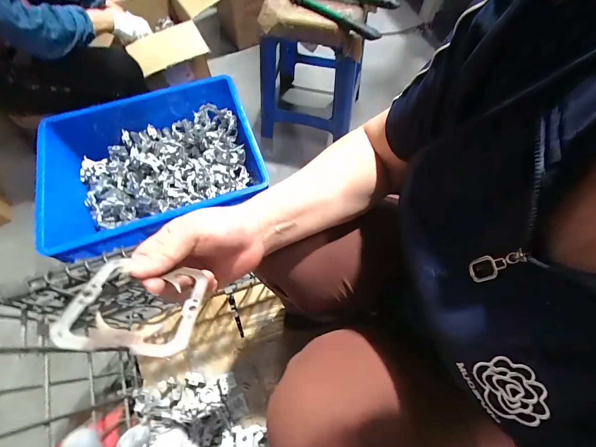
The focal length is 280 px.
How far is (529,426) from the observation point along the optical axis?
0.164 meters

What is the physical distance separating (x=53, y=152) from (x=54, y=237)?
11.18 inches

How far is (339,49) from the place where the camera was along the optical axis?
0.740 meters

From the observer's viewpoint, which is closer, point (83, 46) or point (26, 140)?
point (83, 46)

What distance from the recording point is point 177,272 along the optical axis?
214mm

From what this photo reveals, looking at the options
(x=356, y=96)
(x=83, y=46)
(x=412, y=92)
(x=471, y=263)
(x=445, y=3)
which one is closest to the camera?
(x=471, y=263)

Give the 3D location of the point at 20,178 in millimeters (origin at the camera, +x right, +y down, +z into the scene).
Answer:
(-919, -147, 910)

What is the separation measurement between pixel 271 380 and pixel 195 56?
0.994 m

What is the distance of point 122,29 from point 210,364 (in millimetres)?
1059

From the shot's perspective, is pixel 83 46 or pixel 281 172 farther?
pixel 281 172

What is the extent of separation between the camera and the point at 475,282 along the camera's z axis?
215mm

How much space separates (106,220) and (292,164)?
70.8cm

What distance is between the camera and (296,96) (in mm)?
1162

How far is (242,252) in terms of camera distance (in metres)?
0.245

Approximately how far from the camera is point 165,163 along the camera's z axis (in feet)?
2.519

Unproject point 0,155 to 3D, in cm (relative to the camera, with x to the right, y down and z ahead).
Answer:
(-95.1, -21.8, 88.1)

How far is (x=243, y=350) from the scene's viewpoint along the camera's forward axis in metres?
0.647

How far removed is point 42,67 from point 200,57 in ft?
1.364

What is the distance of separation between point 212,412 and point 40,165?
0.729m

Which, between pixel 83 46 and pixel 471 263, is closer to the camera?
pixel 471 263

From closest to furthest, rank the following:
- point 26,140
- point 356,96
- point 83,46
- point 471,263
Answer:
point 471,263 < point 83,46 < point 26,140 < point 356,96

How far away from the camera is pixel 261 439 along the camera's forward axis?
21.07 inches

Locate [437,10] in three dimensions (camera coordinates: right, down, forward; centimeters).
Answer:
(65.7, -100.1, 129.5)
